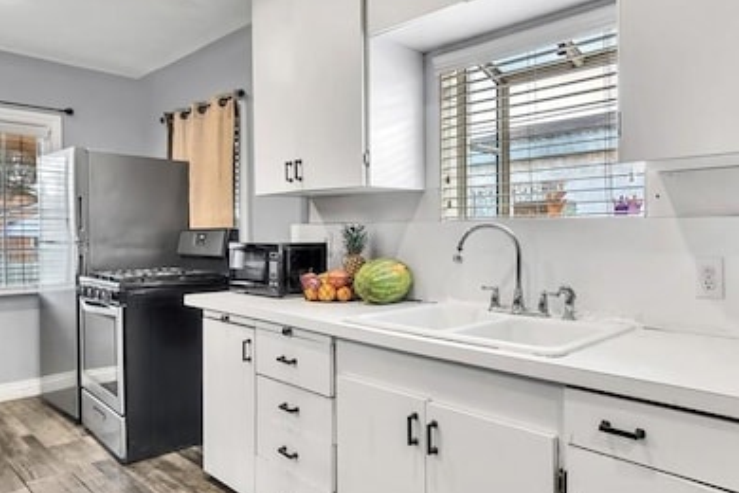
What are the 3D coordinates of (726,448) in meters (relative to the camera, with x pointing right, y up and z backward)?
(0.69, -0.39, -1.02)

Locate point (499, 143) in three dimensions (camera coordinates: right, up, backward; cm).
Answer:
(53, 41, -221)

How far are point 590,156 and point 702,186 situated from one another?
1.37 feet

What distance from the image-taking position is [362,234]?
8.63ft

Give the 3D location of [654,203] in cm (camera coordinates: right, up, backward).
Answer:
(89, 13, -168)

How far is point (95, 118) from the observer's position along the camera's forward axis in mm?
4474

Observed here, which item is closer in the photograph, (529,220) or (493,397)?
(493,397)

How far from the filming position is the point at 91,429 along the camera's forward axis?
11.1 ft

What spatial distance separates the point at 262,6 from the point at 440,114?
3.51ft

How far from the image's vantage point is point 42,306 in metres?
4.20

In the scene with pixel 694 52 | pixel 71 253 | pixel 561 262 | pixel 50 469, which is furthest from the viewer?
pixel 71 253

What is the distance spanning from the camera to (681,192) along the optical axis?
5.30 feet

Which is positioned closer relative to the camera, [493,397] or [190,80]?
[493,397]

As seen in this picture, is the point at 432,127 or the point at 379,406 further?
the point at 432,127

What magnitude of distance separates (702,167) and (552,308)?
67 cm

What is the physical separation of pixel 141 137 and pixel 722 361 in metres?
4.46

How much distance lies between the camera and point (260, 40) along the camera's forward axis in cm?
277

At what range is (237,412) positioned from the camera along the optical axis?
2.45m

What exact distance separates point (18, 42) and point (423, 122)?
3022 mm

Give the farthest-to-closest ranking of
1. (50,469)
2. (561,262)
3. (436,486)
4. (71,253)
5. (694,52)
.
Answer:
(71,253)
(50,469)
(561,262)
(436,486)
(694,52)

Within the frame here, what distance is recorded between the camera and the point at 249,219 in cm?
354

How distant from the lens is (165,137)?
4358 mm

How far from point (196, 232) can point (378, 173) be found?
187cm
